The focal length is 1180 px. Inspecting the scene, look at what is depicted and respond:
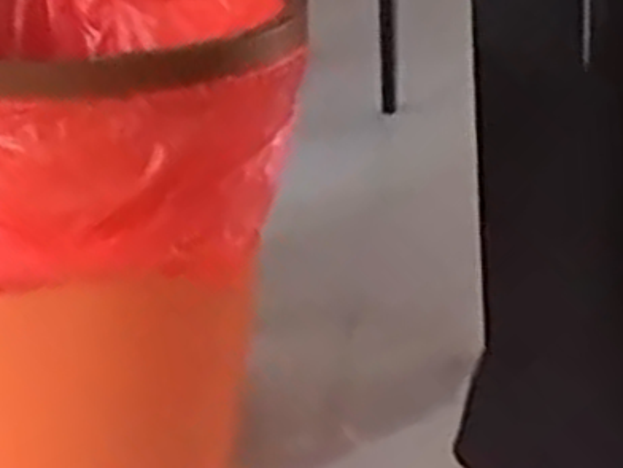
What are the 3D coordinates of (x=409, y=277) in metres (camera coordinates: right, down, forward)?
(0.089, 0.040, 1.089)

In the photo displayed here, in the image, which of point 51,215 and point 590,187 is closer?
point 590,187

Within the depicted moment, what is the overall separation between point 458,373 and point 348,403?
11.5 centimetres

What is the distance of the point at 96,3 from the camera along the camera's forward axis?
659 millimetres

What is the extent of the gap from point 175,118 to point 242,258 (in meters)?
0.08

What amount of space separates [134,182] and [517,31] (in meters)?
0.30

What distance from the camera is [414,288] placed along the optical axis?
109.3 cm

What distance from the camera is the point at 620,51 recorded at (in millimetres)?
411

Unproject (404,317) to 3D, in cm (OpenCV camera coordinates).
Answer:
(8.5, 7.7, 109.2)

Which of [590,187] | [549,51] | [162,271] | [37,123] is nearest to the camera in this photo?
[590,187]

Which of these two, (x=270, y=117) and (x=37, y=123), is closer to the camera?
(x=37, y=123)

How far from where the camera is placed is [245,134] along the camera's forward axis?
528 millimetres

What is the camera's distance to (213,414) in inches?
23.32

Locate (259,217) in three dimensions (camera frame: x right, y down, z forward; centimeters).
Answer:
(-2.4, -0.8, 54.7)

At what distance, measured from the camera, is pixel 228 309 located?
0.56 metres

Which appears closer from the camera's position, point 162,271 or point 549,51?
point 162,271

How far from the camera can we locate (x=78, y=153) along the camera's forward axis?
0.48 meters

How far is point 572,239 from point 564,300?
0.89 inches

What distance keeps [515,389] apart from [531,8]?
329 mm

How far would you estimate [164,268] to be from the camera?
51.4cm

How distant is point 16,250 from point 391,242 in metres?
0.61

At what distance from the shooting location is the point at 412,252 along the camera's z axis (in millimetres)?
1089

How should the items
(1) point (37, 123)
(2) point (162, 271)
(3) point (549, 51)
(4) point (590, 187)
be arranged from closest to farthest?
(4) point (590, 187), (1) point (37, 123), (2) point (162, 271), (3) point (549, 51)
